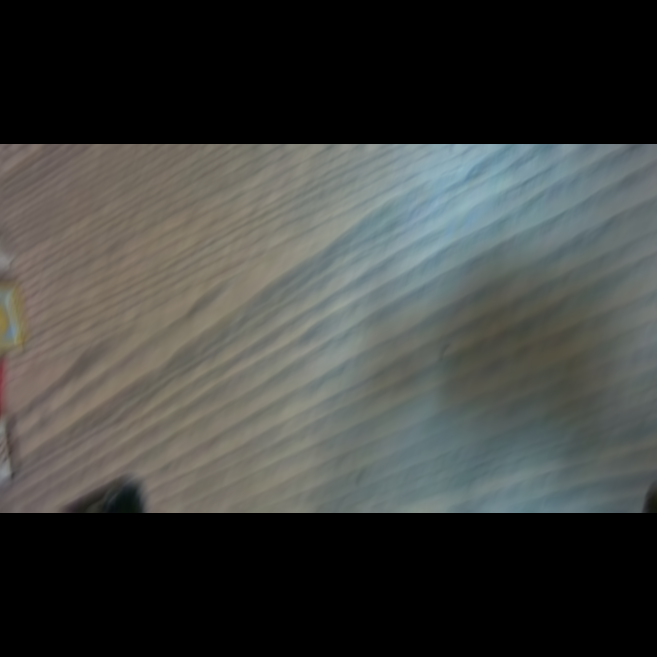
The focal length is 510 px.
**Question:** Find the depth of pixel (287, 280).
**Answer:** 22.2 cm

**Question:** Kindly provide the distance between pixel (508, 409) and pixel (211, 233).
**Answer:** 14.7 cm

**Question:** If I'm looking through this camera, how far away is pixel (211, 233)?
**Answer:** 23.1 cm

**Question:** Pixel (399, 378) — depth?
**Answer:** 21.0 cm

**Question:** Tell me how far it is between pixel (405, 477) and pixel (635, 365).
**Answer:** 10.2 cm

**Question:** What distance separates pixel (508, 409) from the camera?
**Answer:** 19.7 cm

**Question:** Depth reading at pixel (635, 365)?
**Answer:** 17.9 cm

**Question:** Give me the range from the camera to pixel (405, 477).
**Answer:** 21.5 cm

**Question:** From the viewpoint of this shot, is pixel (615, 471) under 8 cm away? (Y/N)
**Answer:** N

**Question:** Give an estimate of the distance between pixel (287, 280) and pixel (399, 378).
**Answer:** 6.3 cm

